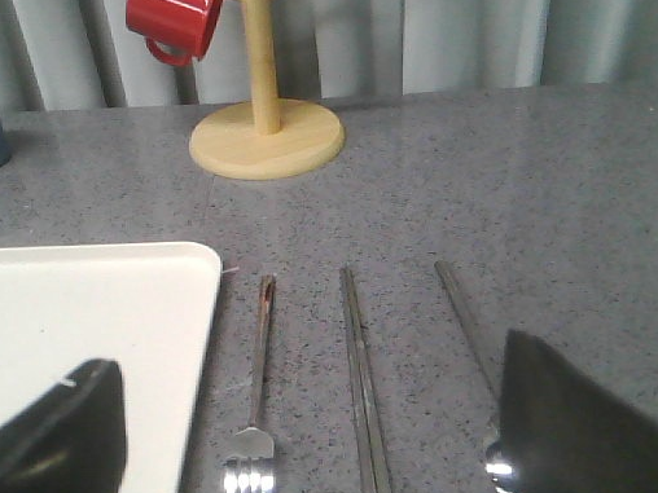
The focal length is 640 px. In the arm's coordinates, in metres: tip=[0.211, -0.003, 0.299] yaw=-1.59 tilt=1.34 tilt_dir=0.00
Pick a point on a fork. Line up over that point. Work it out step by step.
Fork: at (249, 466)
Spot straight below the gripper: below the image
Error right in the image ≈ -0.051 m
Error up in the image ≈ 0.122 m
Image right, in the arm's axes = (cos(yaw), sin(yaw)) = (cos(-1.59), sin(-1.59)) = (-0.019, -1.000)
Image up, in the arm's axes = (-sin(yaw), cos(yaw)) = (1.000, -0.019)
Move = error right × image right + error up × image up = -0.051 × (-0.019, -1.000) + 0.122 × (1.000, -0.019) = (0.123, 0.049) m
Target = tip + move = (0.211, -0.003) + (0.123, 0.049) = (0.334, 0.046) m
Length of the move = √(0.123² + 0.049²) = 0.132 m
Already lined up (within 0.02 m)? 0.132 ≥ 0.02, so no
